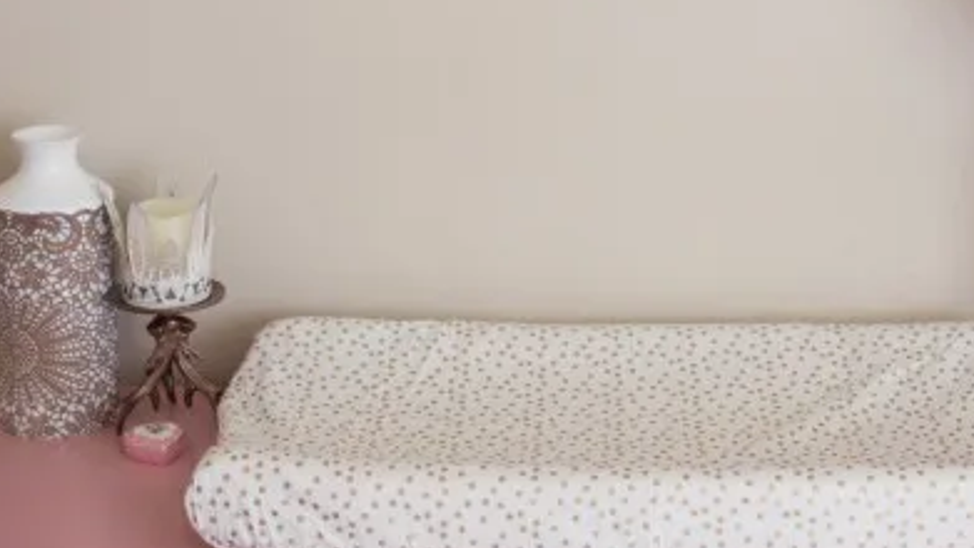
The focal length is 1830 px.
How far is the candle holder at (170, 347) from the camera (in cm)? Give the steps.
Edges: (122, 291), (122, 433)
Real size ≈ 14.6 cm
Size in pixels = 433 - 291 = 142 px
Distance from the camera = focal length · real size / size in pixels = 1830 · 14.6 / 142 = 188.2 cm
